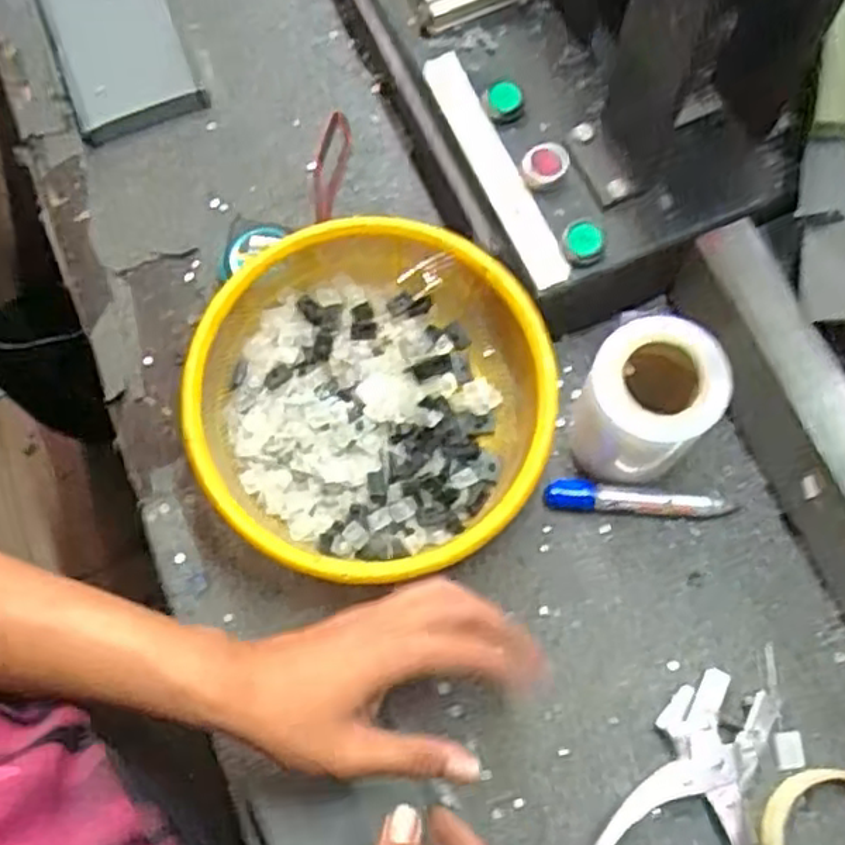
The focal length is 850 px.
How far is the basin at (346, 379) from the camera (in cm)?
55.8
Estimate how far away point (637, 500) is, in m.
0.57
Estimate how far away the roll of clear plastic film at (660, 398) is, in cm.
54.8
